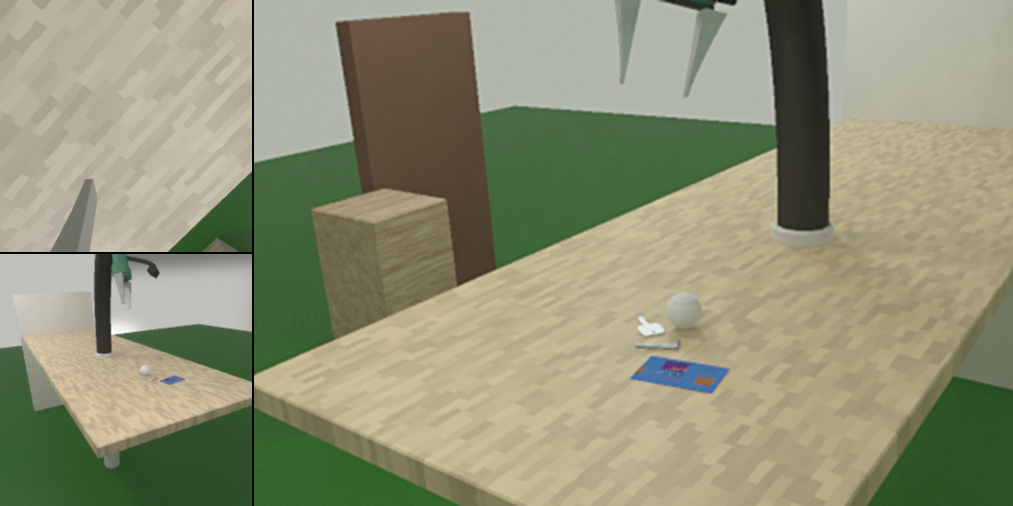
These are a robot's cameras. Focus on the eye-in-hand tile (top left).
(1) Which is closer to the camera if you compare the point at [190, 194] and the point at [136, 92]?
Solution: point at [136, 92]
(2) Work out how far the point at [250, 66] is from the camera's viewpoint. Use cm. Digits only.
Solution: 40.1
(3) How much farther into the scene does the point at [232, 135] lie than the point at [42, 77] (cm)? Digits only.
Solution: 7.5
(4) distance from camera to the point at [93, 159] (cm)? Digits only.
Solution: 41.6
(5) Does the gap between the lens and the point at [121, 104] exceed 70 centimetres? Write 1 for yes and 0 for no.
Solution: 0
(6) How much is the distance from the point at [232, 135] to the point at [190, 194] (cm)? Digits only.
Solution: 9.4
